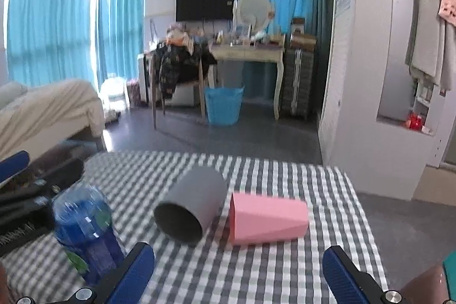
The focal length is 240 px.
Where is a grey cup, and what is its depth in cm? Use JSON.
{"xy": [191, 204], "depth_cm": 27.0}
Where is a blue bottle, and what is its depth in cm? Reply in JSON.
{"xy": [82, 211], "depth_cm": 18.2}
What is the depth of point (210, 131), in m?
1.97
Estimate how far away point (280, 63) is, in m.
2.02
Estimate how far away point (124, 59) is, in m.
2.86
